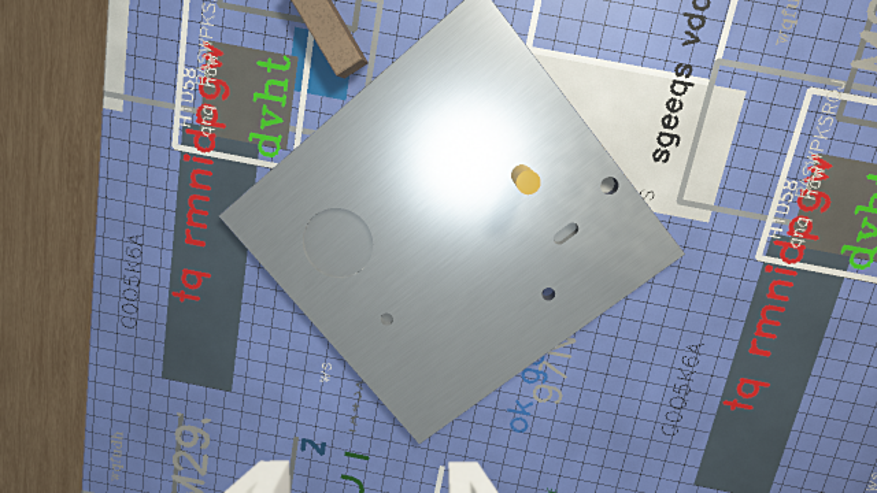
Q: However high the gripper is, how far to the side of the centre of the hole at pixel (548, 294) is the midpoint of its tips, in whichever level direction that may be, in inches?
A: 3
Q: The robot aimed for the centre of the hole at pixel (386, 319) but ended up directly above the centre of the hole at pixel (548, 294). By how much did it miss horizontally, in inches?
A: 4
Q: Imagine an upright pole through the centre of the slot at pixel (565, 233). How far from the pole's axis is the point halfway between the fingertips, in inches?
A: 3
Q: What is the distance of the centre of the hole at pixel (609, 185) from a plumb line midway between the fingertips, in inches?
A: 4
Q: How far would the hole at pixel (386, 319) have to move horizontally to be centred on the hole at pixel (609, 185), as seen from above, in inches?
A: 6
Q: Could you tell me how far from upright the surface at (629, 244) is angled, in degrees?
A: 90
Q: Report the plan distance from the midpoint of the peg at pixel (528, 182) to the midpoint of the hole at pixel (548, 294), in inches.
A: 3
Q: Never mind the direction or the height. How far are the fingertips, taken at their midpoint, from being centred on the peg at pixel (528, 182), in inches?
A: 2
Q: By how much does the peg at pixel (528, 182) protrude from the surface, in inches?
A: 2
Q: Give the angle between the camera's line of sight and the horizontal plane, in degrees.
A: 78
